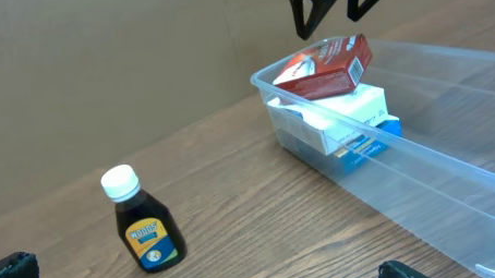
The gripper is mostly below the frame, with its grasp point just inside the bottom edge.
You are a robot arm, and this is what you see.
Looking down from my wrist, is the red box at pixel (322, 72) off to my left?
nope
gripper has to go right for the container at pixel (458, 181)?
yep
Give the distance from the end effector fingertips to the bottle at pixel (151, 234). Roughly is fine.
about 24 centimetres
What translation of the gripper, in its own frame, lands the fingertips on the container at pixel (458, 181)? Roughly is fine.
15 centimetres right; 4 centimetres down; 11 centimetres forward
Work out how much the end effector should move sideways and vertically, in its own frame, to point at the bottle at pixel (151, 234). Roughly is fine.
5 centimetres left; 14 centimetres down
